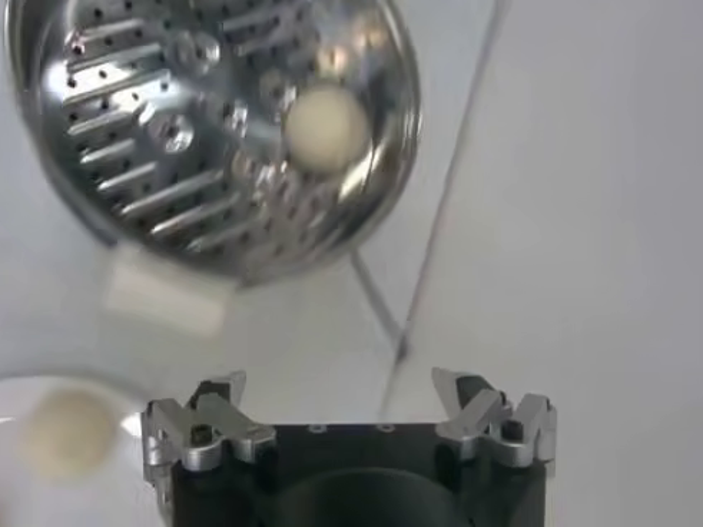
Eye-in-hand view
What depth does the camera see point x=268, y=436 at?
roughly 5.8 inches
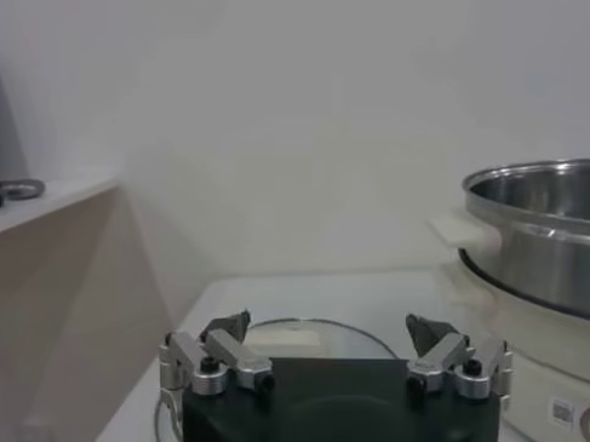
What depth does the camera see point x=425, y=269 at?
roughly 28.0 inches
